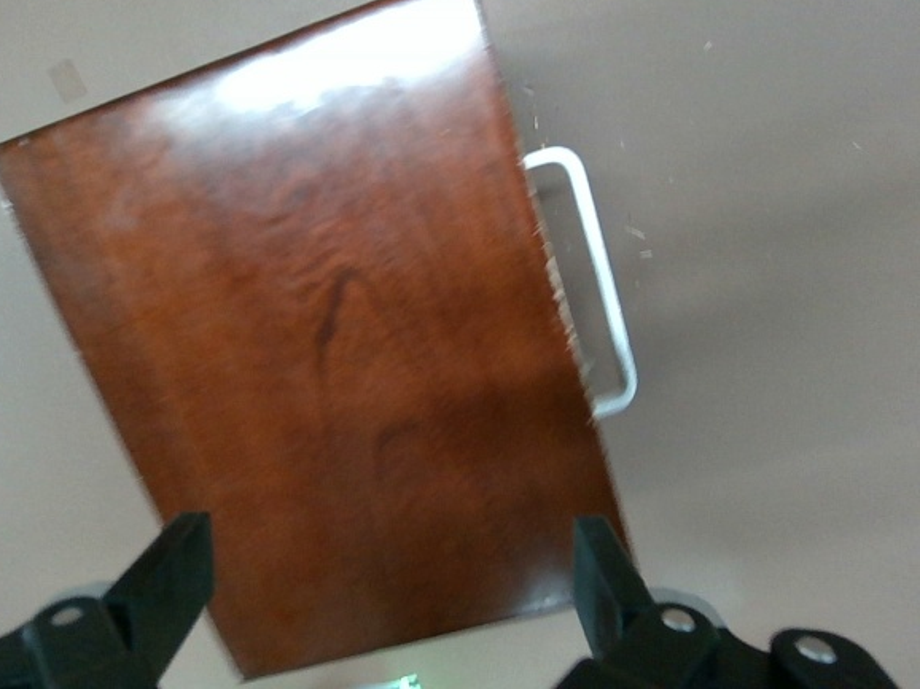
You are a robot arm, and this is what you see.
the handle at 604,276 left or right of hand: right
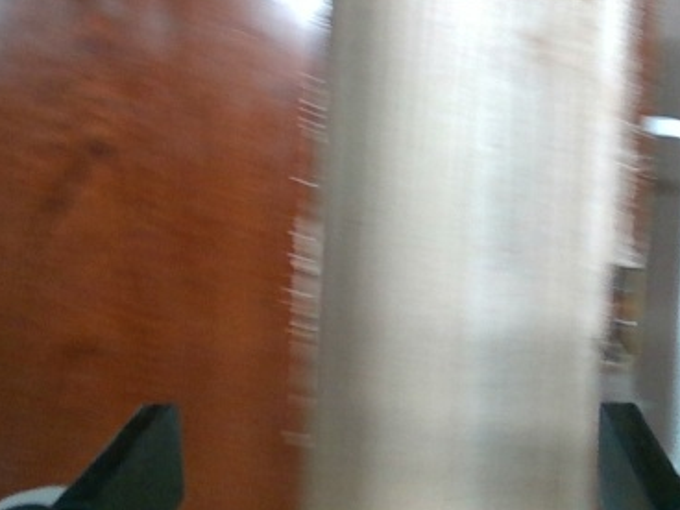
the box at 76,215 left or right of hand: left
